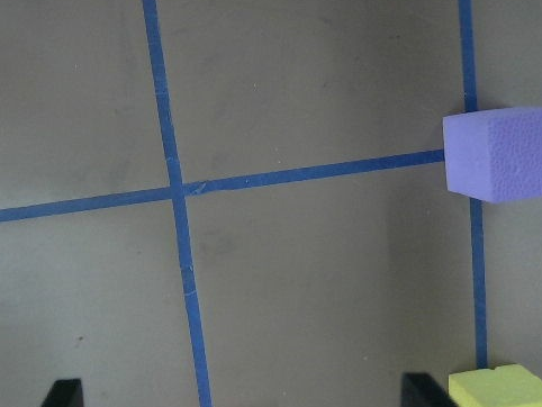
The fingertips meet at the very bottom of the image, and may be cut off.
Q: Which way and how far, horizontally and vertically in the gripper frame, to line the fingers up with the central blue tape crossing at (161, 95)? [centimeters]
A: You'd move 4.2 centimeters to the left and 11.0 centimeters up.
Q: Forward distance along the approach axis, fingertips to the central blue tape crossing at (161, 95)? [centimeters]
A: 25.1 centimeters more.
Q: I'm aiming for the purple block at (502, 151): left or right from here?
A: Should be right.
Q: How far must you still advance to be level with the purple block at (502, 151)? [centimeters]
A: Roughly 19.9 centimeters ahead of the tips.
